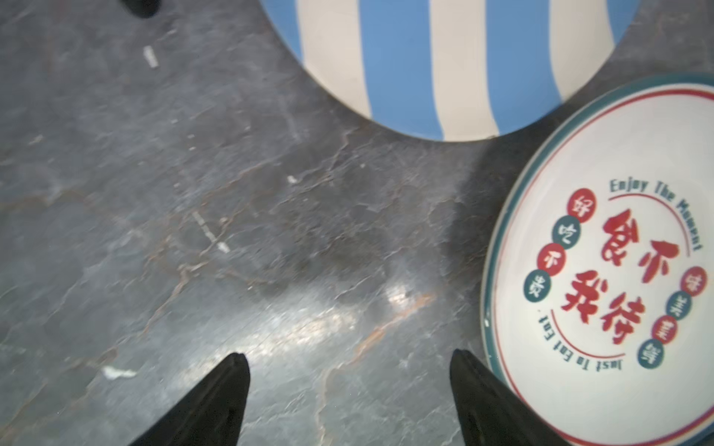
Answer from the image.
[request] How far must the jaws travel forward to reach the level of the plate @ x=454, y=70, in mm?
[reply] Around 82mm
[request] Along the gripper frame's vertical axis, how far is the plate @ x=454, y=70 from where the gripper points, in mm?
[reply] 95mm up
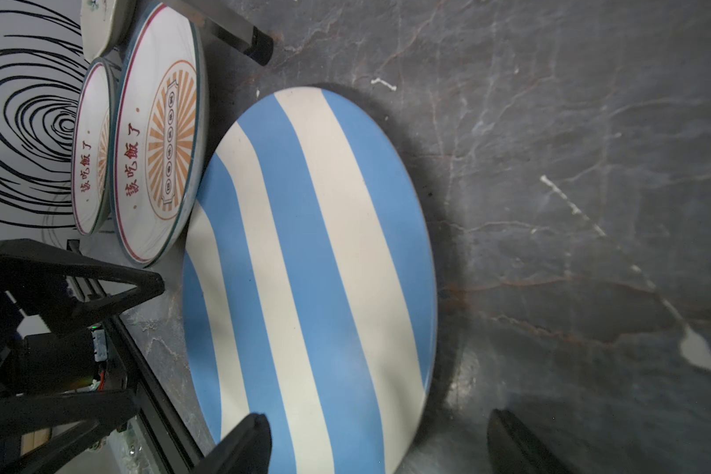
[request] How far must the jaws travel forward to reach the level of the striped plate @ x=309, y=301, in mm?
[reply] Around 57mm
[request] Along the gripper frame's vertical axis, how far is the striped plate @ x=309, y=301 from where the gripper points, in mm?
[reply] 5mm up
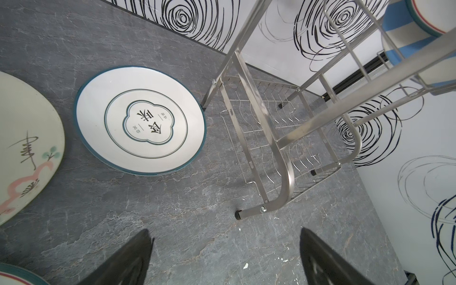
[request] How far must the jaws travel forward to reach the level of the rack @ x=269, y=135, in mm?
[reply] Around 133mm
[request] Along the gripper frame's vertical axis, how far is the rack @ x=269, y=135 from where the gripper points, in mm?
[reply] 3mm up
